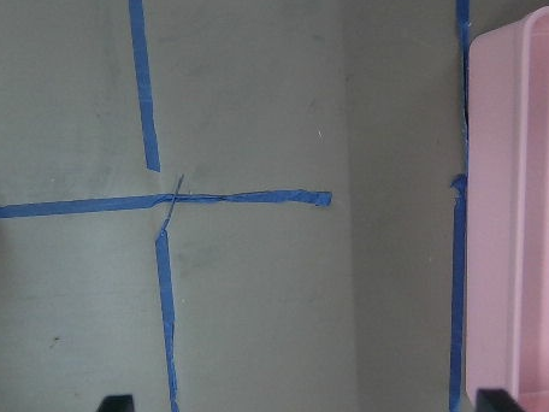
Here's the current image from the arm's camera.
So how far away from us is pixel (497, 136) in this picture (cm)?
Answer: 37.0 cm
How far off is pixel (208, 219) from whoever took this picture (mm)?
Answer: 434 mm
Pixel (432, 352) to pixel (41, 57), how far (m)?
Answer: 0.385 m
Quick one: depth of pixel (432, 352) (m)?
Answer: 0.472 m
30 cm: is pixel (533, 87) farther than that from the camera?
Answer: Yes
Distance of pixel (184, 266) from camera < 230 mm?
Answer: No
